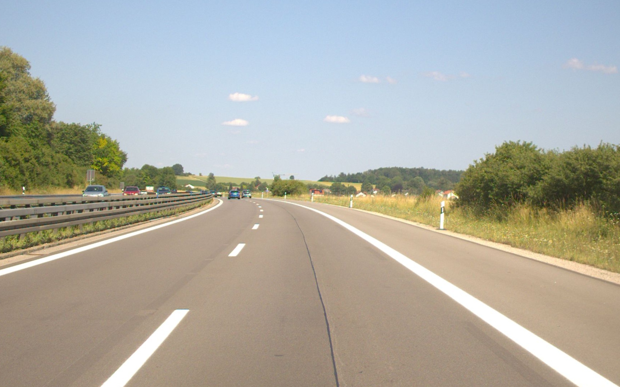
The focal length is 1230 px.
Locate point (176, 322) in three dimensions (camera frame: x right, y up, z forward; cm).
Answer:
(-147, -141, 1354)

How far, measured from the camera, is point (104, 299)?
16181mm

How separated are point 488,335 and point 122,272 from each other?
969cm

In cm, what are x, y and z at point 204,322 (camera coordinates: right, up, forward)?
(-117, -142, 1364)

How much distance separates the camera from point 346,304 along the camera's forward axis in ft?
52.2

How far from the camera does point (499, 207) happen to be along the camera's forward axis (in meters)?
52.0

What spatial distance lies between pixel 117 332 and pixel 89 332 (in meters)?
0.32

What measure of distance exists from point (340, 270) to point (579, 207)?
853 inches

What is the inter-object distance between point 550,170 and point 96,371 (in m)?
38.3

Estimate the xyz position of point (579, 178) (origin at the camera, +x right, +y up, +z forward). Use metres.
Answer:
(9.05, 0.50, 41.28)

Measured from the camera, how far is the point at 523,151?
53.7 metres

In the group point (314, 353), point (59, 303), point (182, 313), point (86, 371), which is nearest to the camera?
point (86, 371)

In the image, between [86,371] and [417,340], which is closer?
[86,371]

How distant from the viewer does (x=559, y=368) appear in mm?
10448

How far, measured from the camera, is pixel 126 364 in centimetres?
1032

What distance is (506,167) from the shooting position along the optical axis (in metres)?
52.9

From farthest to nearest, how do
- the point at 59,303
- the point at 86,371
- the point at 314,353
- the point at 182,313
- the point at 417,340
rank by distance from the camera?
the point at 59,303
the point at 182,313
the point at 417,340
the point at 314,353
the point at 86,371

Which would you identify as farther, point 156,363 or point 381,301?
point 381,301

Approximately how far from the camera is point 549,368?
34.3 feet

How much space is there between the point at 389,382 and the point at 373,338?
8.96 ft

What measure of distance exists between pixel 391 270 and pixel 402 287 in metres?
3.56

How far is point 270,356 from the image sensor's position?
35.9ft

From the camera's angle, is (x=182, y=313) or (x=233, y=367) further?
(x=182, y=313)
